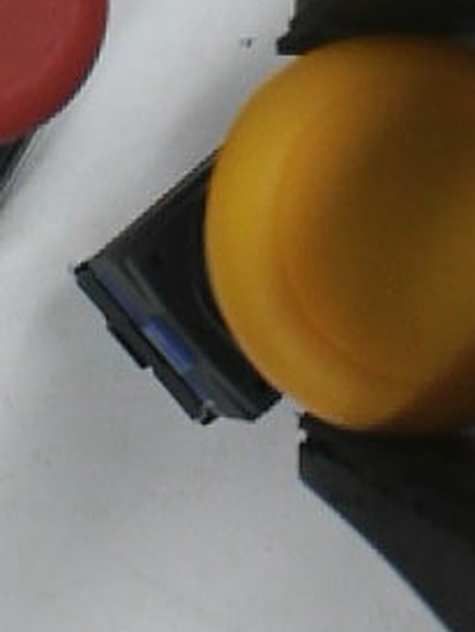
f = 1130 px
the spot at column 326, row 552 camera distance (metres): 0.212
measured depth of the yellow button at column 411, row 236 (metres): 0.111
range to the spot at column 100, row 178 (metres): 0.205
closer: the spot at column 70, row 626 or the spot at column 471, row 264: spot at column 471, row 264
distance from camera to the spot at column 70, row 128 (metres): 0.204
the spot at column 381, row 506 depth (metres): 0.105
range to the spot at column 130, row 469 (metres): 0.204
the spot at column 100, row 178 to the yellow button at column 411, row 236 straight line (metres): 0.105
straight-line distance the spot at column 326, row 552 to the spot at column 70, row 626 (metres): 0.048
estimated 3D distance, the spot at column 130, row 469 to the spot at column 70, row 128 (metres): 0.063
